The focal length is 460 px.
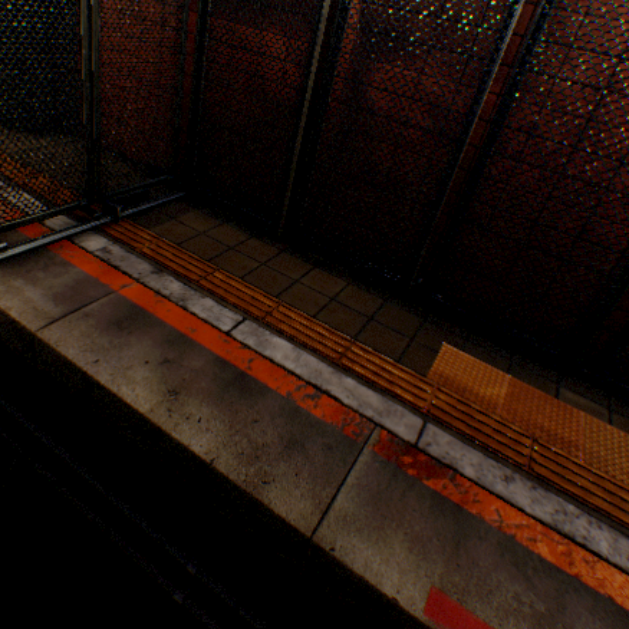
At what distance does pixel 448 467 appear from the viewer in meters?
2.75

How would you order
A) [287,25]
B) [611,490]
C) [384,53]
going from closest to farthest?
[611,490] → [384,53] → [287,25]

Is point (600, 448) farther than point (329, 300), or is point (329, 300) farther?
point (329, 300)

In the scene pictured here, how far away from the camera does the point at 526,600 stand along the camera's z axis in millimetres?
2281

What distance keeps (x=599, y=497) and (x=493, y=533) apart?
773 millimetres

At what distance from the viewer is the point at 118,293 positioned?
3.24 metres

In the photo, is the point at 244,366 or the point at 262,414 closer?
the point at 262,414

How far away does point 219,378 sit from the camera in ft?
9.34

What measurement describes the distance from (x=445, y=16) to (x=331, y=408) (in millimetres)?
2763

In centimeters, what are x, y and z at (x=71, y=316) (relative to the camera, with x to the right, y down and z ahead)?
(-161, 1, 295)

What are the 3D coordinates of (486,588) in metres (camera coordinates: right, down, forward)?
(0.75, 1.21, 2.28)

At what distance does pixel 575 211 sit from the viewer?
9.97 ft

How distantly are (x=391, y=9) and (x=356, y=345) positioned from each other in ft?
8.09

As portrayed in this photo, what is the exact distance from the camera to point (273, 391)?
9.43 ft

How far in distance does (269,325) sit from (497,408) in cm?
162

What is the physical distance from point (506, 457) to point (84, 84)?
12.8ft

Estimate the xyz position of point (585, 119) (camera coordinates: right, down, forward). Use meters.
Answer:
(1.76, -1.28, 2.99)

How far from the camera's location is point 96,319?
9.79 ft

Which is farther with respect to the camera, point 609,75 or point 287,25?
point 287,25

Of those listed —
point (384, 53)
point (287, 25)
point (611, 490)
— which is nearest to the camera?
point (611, 490)

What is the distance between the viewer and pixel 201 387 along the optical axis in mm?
2764

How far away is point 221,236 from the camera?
4.19 metres

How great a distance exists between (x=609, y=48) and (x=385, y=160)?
1.59 m
